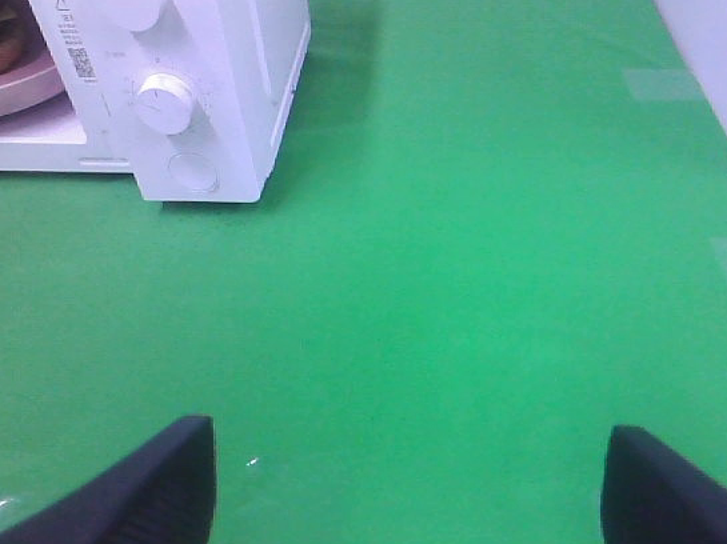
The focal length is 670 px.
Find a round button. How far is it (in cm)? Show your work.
Pixel: (166, 103)
Endpoints: (150, 127), (182, 80)
Span in the image = sqrt((182 - 150)^2 + (127 - 80)^2) = 57 px
Physical span: about 4.0 cm
Depth = focal length * physical span / span in the image = 670 * 4.0 / 57 = 47.0 cm
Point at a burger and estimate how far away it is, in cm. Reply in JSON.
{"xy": [6, 24], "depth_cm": 56.2}
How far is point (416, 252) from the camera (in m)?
0.504
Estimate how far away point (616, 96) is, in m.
0.642
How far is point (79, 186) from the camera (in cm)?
56.3
